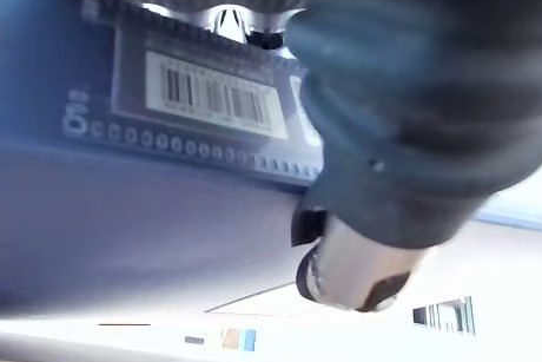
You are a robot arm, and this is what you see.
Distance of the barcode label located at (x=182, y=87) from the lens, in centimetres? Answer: 8.2 cm
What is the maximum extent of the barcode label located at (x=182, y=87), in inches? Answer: 1.3 in
